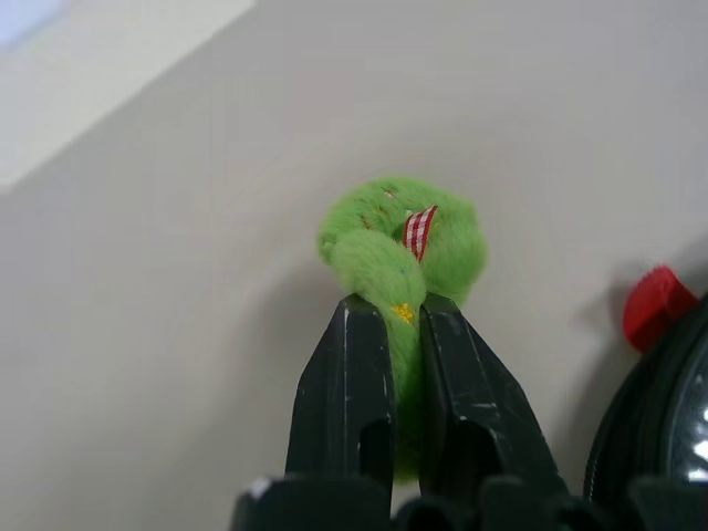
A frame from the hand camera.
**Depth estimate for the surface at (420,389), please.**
About 3.0 in

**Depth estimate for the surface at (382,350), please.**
About 2.8 in

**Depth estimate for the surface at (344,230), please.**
About 4.2 in

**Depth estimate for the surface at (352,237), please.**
About 4.0 in

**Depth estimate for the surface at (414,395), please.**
About 3.0 in

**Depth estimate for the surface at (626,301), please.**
About 5.3 in

